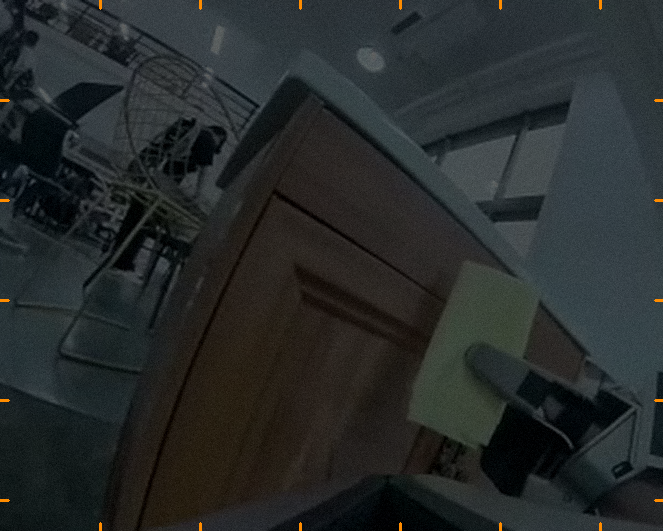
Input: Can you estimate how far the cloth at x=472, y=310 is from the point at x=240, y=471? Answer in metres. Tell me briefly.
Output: I'd say 0.22 metres.
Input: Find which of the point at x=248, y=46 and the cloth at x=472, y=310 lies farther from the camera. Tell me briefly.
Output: The point at x=248, y=46 sits farther back.
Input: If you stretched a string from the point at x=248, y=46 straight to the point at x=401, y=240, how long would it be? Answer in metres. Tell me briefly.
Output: Looks like 6.71 metres.
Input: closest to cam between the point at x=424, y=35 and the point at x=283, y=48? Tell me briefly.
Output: Closer: the point at x=424, y=35
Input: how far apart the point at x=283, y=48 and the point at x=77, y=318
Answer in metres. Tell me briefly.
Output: Best guess: 6.20 metres.
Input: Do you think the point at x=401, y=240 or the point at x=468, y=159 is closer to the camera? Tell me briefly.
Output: The point at x=401, y=240, it seems.
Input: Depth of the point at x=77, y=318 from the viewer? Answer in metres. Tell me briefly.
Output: Looks like 0.84 metres.
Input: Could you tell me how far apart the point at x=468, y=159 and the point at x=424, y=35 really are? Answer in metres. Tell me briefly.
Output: I'd say 2.02 metres.
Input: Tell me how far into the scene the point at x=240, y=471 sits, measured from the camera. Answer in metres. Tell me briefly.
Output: About 0.21 metres from the camera.
